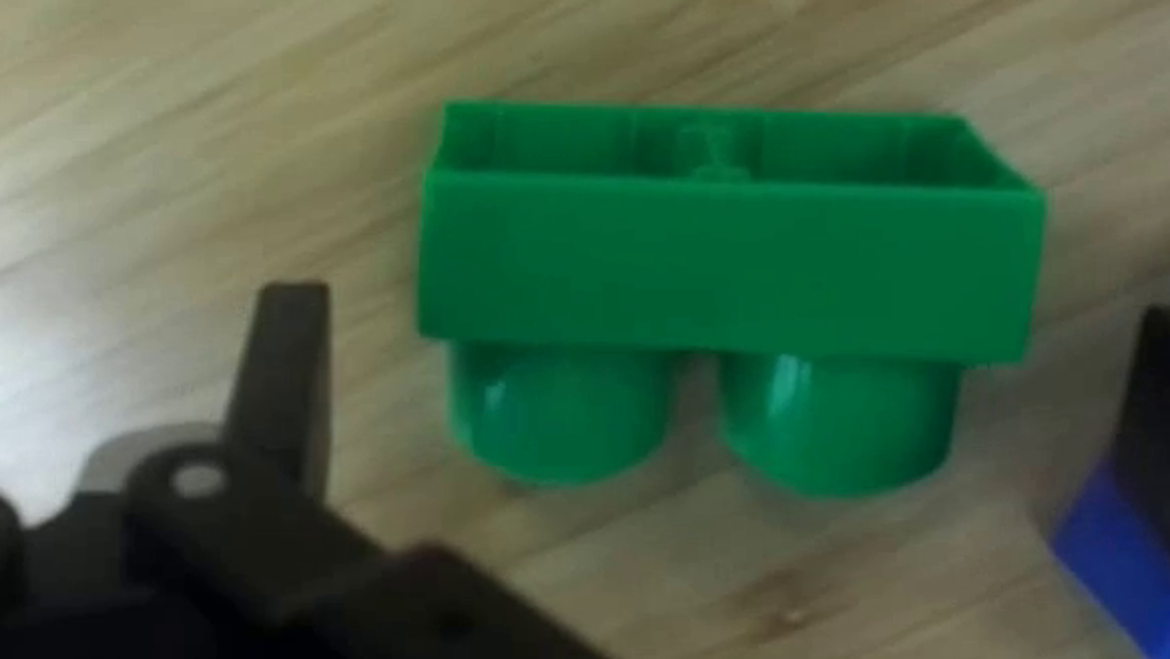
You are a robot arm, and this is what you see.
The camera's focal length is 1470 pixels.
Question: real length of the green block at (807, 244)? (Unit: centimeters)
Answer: 5.7

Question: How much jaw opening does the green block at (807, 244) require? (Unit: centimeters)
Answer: 3.6

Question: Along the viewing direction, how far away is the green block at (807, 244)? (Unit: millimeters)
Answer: 139

